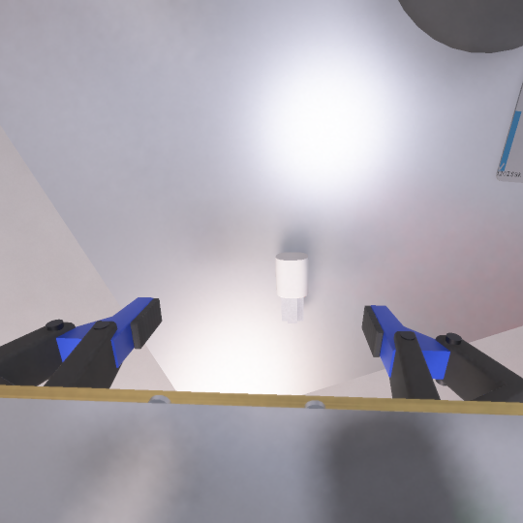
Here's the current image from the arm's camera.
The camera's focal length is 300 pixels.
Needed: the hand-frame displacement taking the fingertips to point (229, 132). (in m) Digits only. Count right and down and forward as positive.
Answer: [-0.017, -0.071, +0.041]
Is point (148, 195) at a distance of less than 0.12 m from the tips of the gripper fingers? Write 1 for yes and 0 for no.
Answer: 1
